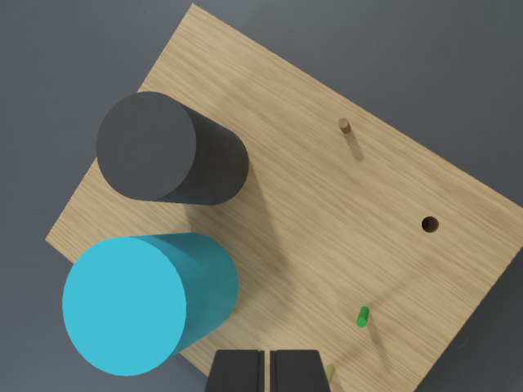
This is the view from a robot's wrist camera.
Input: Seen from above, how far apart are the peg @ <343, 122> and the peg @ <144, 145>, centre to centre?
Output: about 6.9 centimeters
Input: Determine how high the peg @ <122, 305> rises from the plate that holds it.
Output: about 6.4 centimeters
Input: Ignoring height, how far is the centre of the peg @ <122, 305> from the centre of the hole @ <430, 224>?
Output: about 11.9 centimeters
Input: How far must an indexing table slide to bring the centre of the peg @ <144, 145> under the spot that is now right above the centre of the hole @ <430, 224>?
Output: about 10.8 centimeters
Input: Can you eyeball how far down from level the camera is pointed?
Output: about 75 deg
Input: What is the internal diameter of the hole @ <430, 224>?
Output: about 0.7 centimeters
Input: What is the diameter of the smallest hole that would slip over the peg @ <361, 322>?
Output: about 0.4 centimeters
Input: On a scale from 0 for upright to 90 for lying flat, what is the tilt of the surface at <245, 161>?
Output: about 1 deg
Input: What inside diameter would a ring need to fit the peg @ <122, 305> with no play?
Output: about 5.2 centimeters
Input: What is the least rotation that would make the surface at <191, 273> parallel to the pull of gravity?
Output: about 0 deg
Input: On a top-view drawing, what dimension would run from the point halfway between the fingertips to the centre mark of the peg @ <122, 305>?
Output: about 7.4 centimeters
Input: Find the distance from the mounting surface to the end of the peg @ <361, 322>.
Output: about 2.7 centimeters
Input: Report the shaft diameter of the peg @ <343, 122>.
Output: about 0.5 centimeters
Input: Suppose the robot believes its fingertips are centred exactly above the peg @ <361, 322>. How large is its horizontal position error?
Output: about 1.5 centimeters
